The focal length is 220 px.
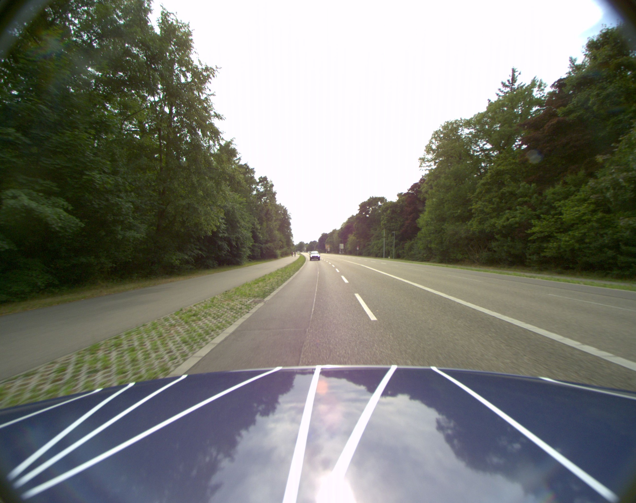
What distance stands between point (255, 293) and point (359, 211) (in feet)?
217

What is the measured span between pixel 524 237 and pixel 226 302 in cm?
1987

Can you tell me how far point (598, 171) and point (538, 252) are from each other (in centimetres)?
591

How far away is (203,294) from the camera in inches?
354

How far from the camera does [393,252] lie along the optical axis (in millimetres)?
45805

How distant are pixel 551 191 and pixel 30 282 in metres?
26.2

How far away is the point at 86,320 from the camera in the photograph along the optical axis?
5.54 m

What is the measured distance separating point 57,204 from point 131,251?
457cm

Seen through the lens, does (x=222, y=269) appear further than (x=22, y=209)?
Yes

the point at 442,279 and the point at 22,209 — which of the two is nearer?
the point at 22,209

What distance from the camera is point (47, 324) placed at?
206 inches

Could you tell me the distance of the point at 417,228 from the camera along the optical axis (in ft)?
124

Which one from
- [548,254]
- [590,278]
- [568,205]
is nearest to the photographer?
[590,278]

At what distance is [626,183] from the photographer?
34.0 feet

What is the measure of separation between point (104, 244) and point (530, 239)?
2362cm

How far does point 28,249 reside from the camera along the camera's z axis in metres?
7.84

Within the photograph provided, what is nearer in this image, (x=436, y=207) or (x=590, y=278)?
(x=590, y=278)

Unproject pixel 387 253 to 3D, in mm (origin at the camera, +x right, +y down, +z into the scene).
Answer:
(16019, -162, 52379)

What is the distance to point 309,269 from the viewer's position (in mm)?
20613

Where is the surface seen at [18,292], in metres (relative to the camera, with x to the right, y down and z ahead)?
(-9.12, 1.15, 6.77)

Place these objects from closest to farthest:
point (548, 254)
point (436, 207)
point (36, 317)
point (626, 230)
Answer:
1. point (36, 317)
2. point (626, 230)
3. point (548, 254)
4. point (436, 207)

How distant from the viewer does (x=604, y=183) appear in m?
11.5

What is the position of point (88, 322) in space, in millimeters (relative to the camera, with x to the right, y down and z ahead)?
(-5585, 1652, 5404)
